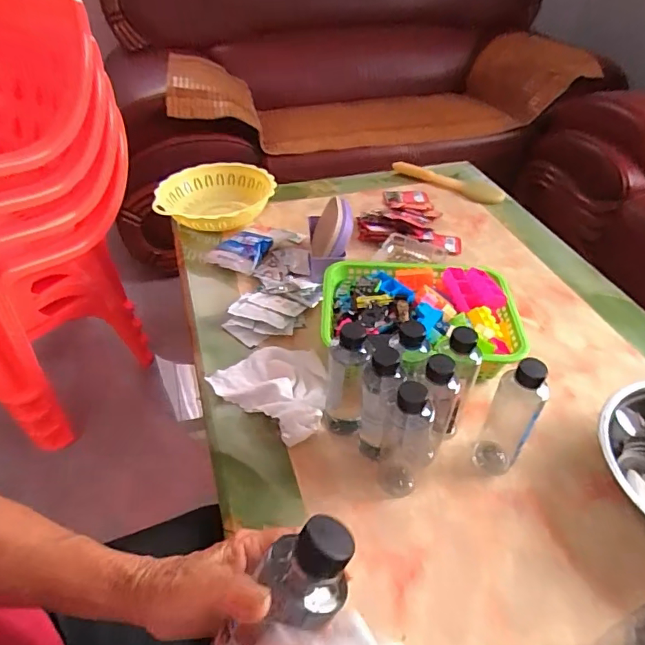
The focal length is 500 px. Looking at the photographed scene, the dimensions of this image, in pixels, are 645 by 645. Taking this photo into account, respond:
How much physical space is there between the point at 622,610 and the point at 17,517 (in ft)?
1.860

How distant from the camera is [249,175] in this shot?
112.3 centimetres

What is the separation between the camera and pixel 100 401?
1378 millimetres

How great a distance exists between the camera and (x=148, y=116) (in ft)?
4.756

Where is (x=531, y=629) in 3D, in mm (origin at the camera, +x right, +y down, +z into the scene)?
(215, 316, 509)

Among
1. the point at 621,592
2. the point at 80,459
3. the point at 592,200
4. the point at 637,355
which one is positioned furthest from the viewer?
the point at 592,200

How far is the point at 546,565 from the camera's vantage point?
1.820 feet

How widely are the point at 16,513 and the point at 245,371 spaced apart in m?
0.429

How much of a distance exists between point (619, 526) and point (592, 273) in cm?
53.9

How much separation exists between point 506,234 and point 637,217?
538 mm

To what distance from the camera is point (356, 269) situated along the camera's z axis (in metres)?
0.843

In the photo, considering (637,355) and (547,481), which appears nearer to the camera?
(547,481)

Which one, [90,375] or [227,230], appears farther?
[90,375]

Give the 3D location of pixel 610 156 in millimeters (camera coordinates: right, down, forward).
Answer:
(871, -501, 1496)

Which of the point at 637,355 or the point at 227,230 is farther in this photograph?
the point at 227,230

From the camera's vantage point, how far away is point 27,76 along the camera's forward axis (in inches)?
42.01

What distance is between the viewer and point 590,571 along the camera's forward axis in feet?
1.783

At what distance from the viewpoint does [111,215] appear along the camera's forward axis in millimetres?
1097

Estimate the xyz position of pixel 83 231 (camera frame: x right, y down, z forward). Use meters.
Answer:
(-0.505, -0.193, 1.047)

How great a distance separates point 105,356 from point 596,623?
1.250 meters

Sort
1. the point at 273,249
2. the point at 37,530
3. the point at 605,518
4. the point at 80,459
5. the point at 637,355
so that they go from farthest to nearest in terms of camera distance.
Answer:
the point at 80,459
the point at 273,249
the point at 637,355
the point at 605,518
the point at 37,530

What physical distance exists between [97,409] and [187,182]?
69.9cm

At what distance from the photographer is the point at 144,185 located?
144.6cm
